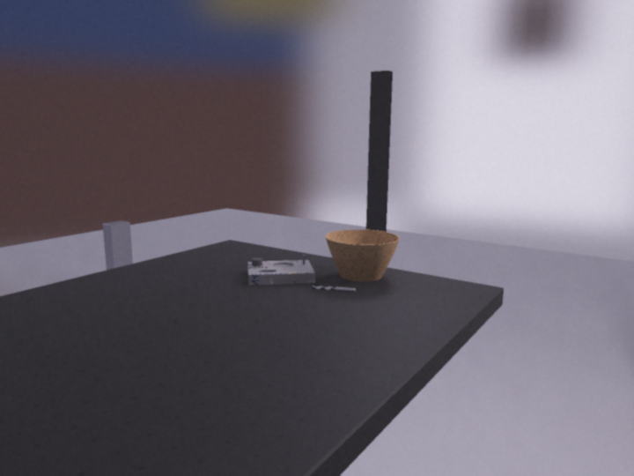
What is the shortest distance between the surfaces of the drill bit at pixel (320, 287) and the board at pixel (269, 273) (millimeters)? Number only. 29
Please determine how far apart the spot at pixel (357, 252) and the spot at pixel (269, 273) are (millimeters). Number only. 136
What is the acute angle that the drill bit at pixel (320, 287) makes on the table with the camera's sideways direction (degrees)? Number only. 10
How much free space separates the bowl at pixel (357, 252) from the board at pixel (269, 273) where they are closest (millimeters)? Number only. 36
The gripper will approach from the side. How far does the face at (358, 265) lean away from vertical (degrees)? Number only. 23
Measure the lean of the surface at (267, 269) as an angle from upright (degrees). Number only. 89
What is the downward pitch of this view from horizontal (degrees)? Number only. 12
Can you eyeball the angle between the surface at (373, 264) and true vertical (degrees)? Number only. 23
